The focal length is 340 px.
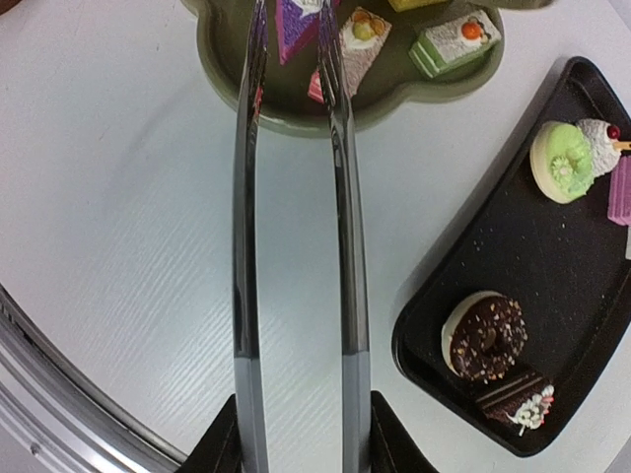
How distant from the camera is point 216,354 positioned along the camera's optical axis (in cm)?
22.4

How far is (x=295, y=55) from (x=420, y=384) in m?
0.247

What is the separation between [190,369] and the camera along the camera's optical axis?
0.222m

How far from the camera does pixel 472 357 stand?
20.9cm

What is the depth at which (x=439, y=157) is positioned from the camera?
0.762ft

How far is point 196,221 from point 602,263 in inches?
14.93

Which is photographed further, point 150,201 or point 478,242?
point 478,242

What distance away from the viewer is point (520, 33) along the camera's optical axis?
0.236 metres

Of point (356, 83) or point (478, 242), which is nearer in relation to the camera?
point (356, 83)

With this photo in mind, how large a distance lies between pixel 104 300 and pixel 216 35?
0.677ft

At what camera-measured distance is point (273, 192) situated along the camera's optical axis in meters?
0.222

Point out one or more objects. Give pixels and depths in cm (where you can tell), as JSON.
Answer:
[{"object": "dark cake", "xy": [515, 399], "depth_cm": 21.8}, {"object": "purple cake", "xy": [293, 20], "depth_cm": 18.6}, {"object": "chocolate ring", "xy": [485, 335]}, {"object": "black tray", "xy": [552, 266], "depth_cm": 24.7}, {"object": "green cake", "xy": [559, 163], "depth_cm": 20.6}]

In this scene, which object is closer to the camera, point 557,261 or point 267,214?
point 267,214

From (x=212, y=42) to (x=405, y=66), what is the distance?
139 mm

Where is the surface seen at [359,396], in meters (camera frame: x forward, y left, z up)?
(0.076, -0.012, -0.039)

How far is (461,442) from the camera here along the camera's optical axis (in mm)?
247

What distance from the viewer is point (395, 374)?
0.776 feet

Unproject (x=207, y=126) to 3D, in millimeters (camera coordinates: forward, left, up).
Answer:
(216, 69, 75)
